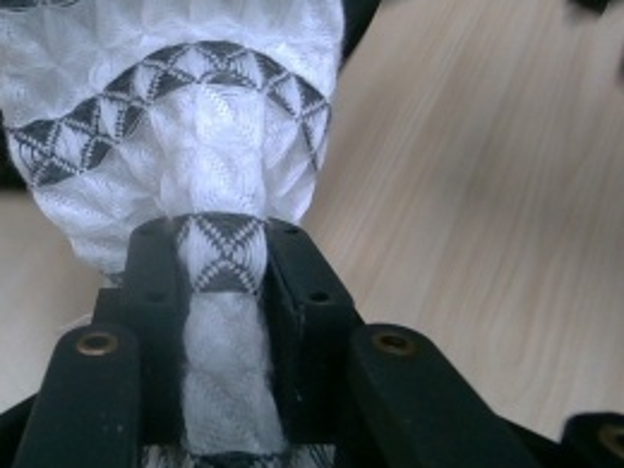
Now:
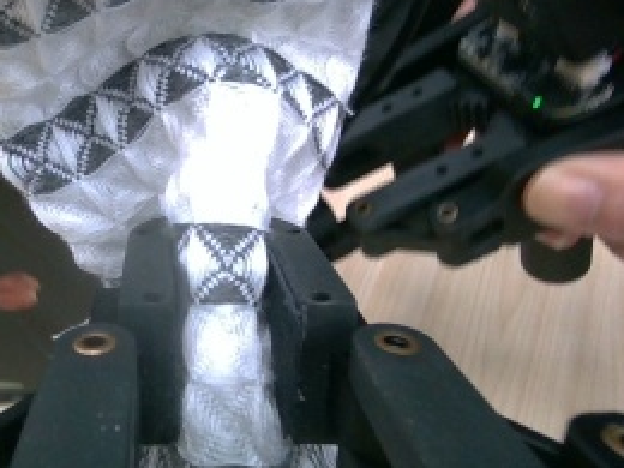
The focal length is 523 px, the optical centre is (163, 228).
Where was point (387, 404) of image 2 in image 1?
on the gripper
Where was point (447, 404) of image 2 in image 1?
on the gripper
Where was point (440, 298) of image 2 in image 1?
[496, 146]
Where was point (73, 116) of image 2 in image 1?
moved
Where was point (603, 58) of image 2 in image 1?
out of view
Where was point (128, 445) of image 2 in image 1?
on the gripper
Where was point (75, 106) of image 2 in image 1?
moved
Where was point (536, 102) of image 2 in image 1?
out of view
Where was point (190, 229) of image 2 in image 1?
moved
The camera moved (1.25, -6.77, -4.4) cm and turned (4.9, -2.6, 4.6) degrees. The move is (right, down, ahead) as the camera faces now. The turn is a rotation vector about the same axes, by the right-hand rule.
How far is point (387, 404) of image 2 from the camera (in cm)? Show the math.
Same point in image 1: it moves with the camera, so can't triangulate
Estimated depth ≈ 5.8 cm
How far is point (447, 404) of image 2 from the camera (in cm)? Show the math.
Same point in image 1: it moves with the camera, so can't triangulate
Estimated depth ≈ 5.8 cm
